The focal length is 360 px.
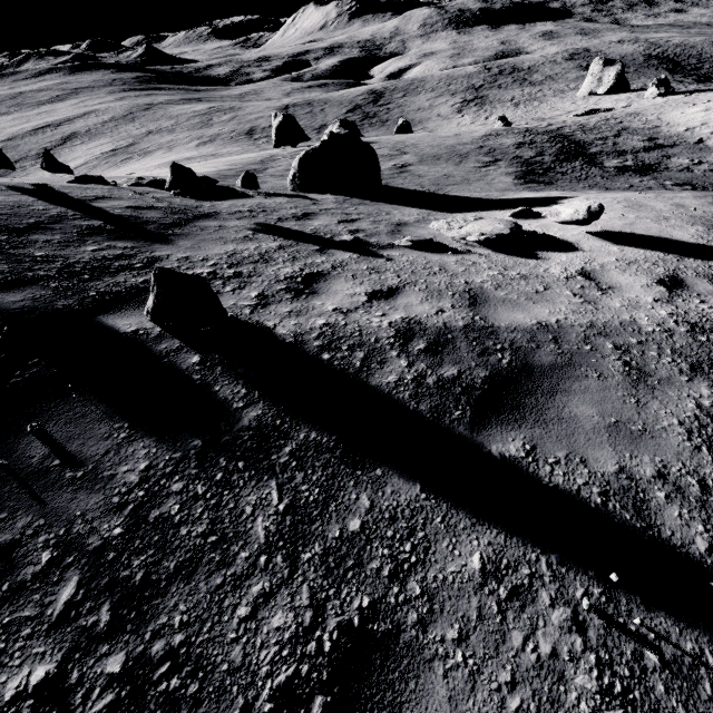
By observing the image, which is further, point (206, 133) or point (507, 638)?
point (206, 133)

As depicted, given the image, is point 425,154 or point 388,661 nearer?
point 388,661

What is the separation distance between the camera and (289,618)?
1.83 metres

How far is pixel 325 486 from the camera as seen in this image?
2371 millimetres

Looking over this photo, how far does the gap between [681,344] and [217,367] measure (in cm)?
481

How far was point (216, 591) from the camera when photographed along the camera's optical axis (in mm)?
1887

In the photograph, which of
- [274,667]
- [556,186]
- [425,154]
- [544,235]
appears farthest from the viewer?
[425,154]

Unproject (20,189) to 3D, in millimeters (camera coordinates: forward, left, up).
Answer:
(7055, 6647, 3296)

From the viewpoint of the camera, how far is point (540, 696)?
1.65 meters

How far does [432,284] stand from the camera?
15.9 ft

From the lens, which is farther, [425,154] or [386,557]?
[425,154]

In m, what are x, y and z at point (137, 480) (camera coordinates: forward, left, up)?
(2.29, 1.40, -0.80)

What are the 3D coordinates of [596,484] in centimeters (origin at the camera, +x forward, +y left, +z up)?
(253, -170, -90)

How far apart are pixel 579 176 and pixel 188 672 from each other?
65.1ft

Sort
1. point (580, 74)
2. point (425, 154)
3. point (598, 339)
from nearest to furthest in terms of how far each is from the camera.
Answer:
1. point (598, 339)
2. point (425, 154)
3. point (580, 74)

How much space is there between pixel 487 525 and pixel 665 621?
0.96 m

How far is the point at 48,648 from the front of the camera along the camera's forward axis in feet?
5.45

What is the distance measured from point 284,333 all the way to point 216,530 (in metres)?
1.88

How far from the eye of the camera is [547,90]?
205ft

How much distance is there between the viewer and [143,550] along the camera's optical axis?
1995 mm

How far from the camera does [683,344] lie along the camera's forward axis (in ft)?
12.7

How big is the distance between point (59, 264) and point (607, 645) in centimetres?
613

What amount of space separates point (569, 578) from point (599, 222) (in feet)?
26.4
